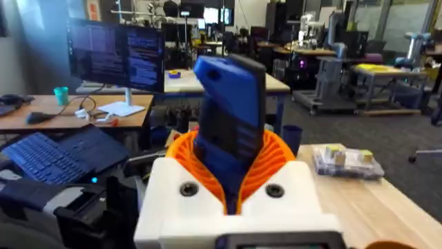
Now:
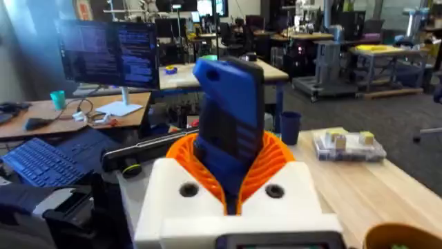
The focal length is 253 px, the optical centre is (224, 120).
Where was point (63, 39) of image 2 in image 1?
[72, 38]
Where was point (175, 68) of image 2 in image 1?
[178, 72]
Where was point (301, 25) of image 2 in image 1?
[305, 40]
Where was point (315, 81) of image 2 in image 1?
[316, 96]
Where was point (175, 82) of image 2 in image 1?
[178, 86]
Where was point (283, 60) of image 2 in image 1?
[285, 72]
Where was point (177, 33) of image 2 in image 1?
[183, 39]
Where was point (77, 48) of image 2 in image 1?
[85, 47]
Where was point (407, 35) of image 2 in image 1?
[408, 58]
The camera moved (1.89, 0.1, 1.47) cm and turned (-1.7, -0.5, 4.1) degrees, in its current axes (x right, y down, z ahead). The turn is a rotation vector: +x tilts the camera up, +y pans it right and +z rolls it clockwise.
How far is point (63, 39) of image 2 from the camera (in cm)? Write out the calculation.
Match in image 1: (72, 38)
Lens distortion: small
Without the rotation = (72, 38) rotated by (1.7, 0.5, -4.1) degrees = (68, 41)
Parallax in x = 68 - 63 = 5 px, too small to triangulate
Depth ≈ 140.2 cm
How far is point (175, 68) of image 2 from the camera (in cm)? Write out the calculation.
Match in image 1: (178, 72)
Lens distortion: small
Without the rotation = (178, 72) rotated by (1.7, 0.5, -4.1) degrees = (176, 68)
Parallax in x = 176 - 175 = 1 px, too small to triangulate
Depth ≈ 228.9 cm
